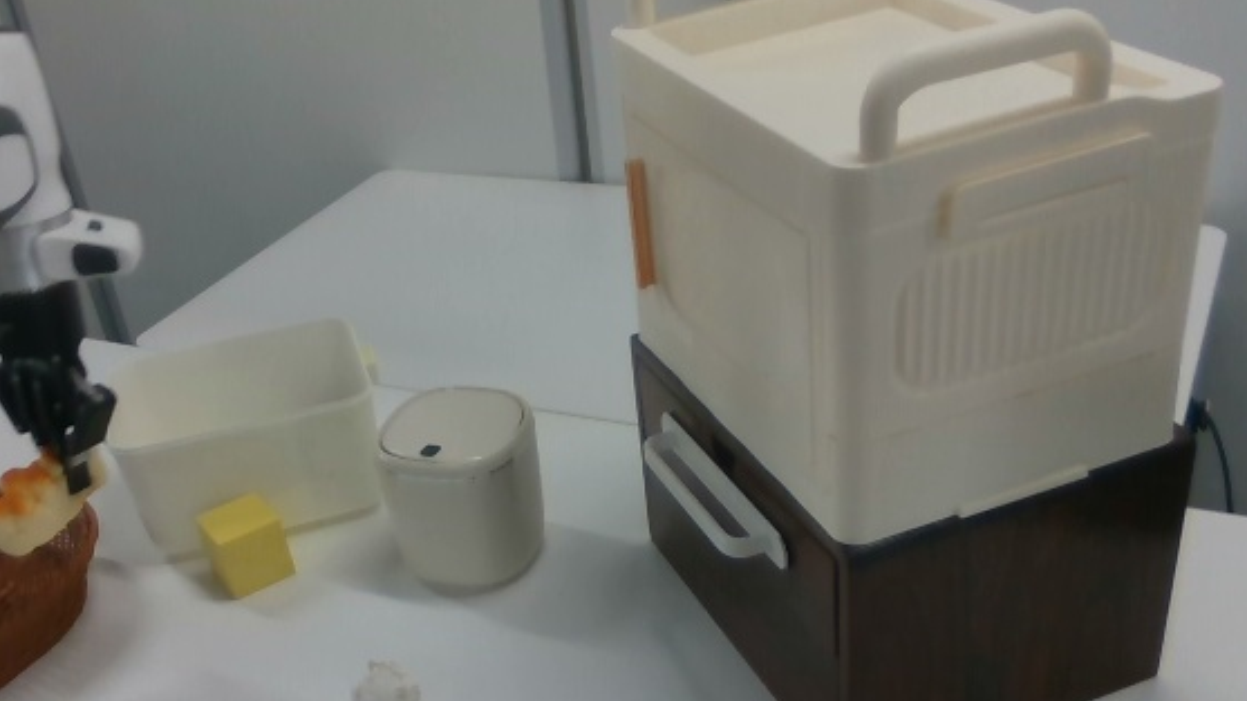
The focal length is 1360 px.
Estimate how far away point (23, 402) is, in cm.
107.3
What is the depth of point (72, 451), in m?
1.081
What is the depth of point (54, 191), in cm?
99.0
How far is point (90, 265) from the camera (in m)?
1.003
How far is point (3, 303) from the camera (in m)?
1.002
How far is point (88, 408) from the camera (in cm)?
103.3
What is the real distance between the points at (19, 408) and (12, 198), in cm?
23.5
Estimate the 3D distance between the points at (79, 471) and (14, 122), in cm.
29.1
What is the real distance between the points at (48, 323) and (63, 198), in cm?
9.3
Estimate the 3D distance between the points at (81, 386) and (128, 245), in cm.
11.7
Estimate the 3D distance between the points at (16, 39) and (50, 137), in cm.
6.9
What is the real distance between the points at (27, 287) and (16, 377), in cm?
8.7
